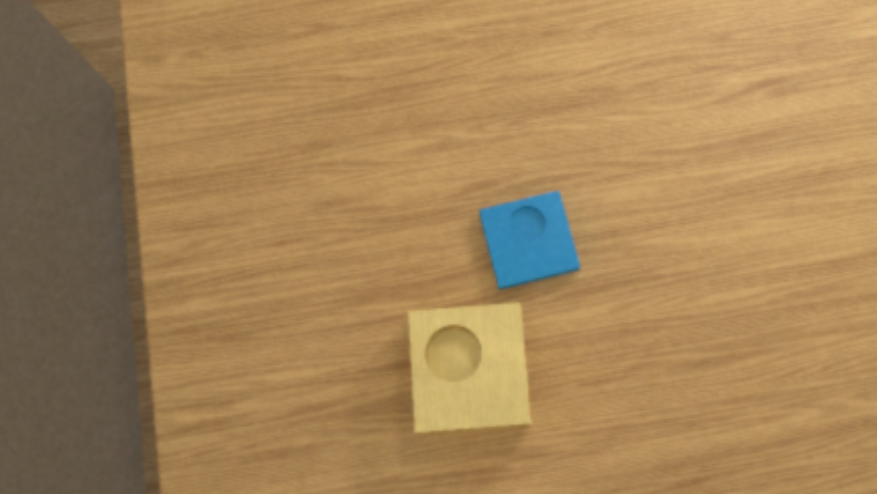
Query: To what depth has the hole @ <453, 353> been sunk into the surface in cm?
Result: 2.2
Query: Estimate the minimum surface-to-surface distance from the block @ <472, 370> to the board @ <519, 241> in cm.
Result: 1.6
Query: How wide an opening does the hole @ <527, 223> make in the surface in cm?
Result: 2.7
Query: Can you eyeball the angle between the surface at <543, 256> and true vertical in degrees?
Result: 90
